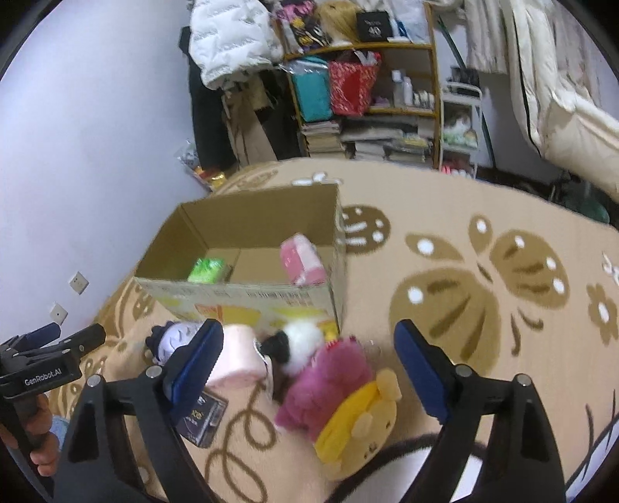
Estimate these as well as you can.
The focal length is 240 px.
From where this photo was taken, how far away is point (397, 172) (cm)? Number only.
48.1
Give me the range from the camera to point (334, 118). Report lengths in cm. Number only.
101.4
the depth at point (341, 444) (cm)? Number only.
13.4
Range to point (443, 279) (cm)? Number only.
27.6
Depth estimate for point (447, 183), please. Report lengths in cm. Number only.
42.4
If I'm looking through this camera, how far away is point (248, 158) (cm)? Number only.
118.8
Distance of point (236, 155) from the lens (cm)? Number only.
114.0
Point (248, 158) and point (341, 444): distance (cm)? Number only.
129.5
